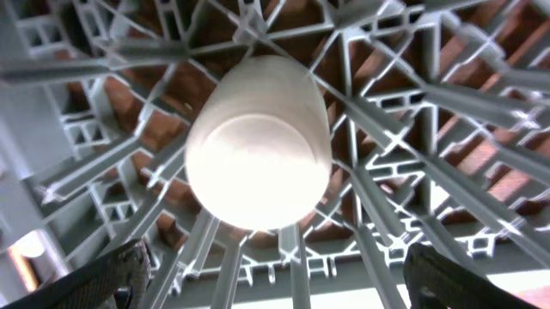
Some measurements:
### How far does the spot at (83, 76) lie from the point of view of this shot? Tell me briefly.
I'd say 6.3 inches.

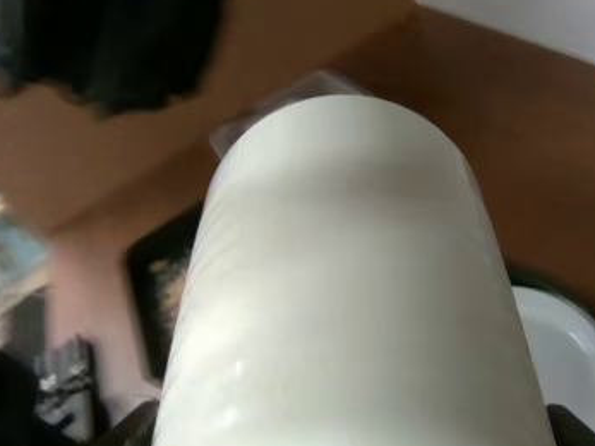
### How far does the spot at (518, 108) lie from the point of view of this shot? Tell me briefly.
I'd say 27.6 inches.

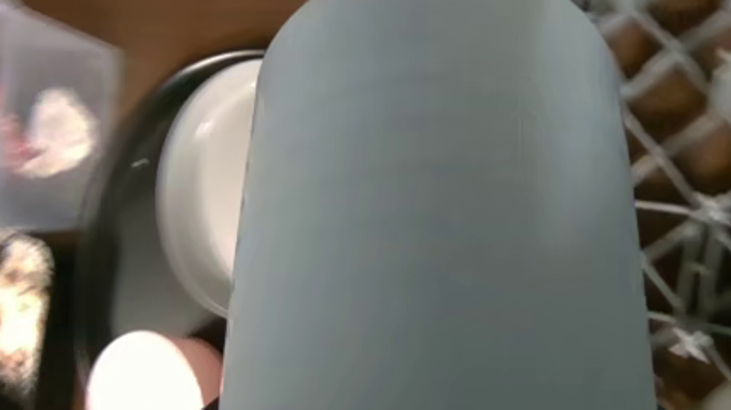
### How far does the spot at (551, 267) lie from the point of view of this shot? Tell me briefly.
I'd say 2.4 inches.

